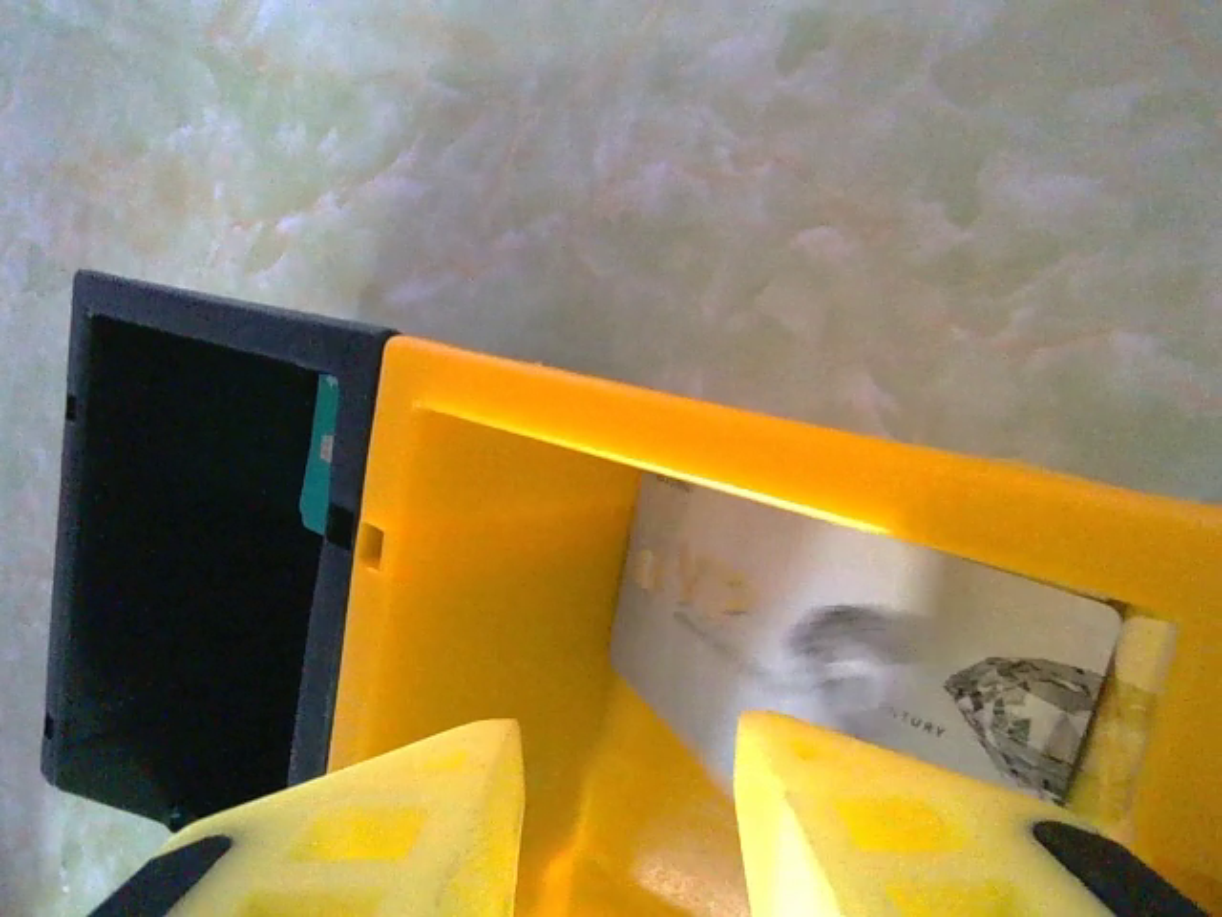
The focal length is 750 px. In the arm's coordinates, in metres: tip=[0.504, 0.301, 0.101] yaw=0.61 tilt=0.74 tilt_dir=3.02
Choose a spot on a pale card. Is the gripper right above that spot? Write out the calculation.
Pale card: pixel (898, 650)
Where the gripper would land: (821, 647)
Error right in the image ≈ 0.015 m
Error up in the image ≈ 0.001 m
Image right, in the arm's axes = (cos(yaw), sin(yaw)) = (cos(0.61), sin(0.61)) = (0.820, 0.573)
Image up, in the arm's axes = (-sin(yaw), cos(yaw)) = (-0.573, 0.820)
Move = error right × image right + error up × image up = 0.015 × (0.820, 0.573) + 0.001 × (-0.573, 0.820) = (0.012, 0.009) m
Goal = tip + move = (0.504, 0.301) + (0.012, 0.009) = (0.516, 0.310) m
Distance to move = √(0.012² + 0.009²) = 0.015 m
Lined up (within 0.02 m)? 0.015 < 0.02, so yes
